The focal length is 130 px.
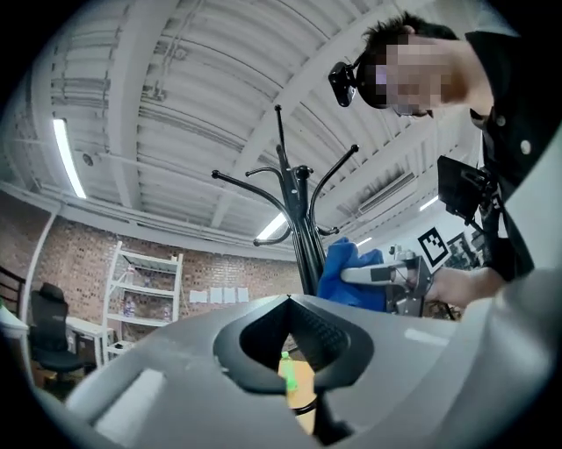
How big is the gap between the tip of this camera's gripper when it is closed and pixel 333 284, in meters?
0.118

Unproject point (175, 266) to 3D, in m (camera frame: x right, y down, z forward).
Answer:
(-1.658, 0.546, 1.590)

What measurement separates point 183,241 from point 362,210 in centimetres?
384.2

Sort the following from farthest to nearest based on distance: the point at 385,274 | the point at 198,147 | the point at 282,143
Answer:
the point at 198,147
the point at 282,143
the point at 385,274

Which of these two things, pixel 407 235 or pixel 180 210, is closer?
pixel 180 210

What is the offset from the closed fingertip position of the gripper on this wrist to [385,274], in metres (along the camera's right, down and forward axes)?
(0.138, 0.014, 0.055)

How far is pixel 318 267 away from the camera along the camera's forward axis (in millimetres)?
225

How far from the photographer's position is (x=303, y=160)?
6.102 ft

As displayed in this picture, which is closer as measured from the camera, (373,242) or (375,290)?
(375,290)

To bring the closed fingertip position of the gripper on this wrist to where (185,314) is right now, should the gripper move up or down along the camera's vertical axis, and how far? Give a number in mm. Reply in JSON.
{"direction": "down", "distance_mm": 1375}

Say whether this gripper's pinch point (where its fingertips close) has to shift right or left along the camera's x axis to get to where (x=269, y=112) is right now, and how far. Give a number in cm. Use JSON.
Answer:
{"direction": "left", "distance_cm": 18.9}

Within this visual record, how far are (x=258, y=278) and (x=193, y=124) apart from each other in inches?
119.08

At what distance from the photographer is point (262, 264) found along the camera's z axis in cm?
321.2

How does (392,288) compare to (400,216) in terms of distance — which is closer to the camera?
(392,288)

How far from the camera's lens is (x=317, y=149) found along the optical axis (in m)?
1.726

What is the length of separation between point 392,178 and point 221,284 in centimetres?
429.1

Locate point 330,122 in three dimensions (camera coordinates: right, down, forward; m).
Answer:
(0.566, -1.394, 1.394)

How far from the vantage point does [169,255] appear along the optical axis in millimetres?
1955

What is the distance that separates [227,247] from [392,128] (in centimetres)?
384.4

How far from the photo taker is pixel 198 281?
210.6cm

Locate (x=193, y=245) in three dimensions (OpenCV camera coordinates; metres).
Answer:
(-1.867, 0.331, 2.327)

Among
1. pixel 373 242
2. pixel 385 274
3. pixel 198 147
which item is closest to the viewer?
pixel 385 274

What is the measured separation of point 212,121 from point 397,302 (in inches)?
77.54

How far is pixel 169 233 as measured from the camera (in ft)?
6.890

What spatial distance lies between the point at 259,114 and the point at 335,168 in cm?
154.7

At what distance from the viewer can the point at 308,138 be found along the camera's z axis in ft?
5.125

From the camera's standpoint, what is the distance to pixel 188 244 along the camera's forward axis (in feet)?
7.442
